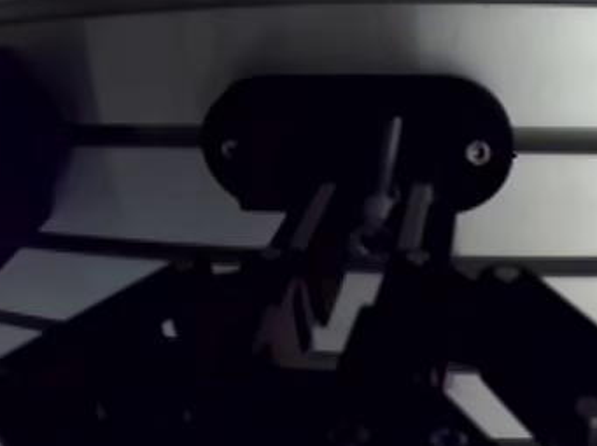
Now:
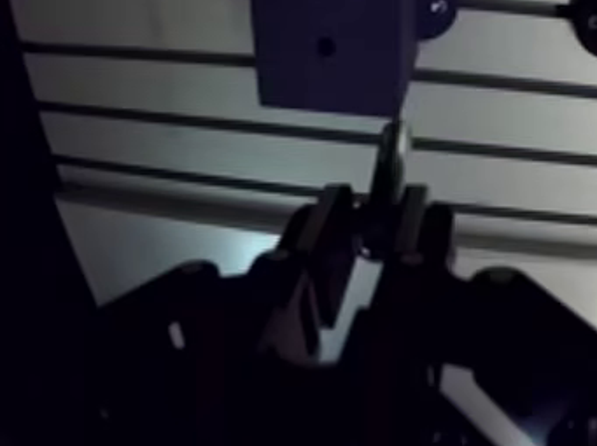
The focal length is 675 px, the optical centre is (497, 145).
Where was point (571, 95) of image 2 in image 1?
hidden
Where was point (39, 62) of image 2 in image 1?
out of view
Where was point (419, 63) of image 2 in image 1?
[60, 224]
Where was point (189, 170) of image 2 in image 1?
out of view
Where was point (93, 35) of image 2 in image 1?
out of view
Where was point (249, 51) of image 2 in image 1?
out of view
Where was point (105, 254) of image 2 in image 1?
out of view
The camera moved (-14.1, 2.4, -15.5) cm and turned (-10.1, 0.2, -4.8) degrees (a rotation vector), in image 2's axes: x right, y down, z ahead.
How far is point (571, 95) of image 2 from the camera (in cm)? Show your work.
Same point in image 1: hidden, so can't triangulate
Depth ≈ 40.4 cm
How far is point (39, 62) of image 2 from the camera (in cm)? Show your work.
Same point in image 1: out of view, so can't triangulate
Depth ≈ 40.2 cm
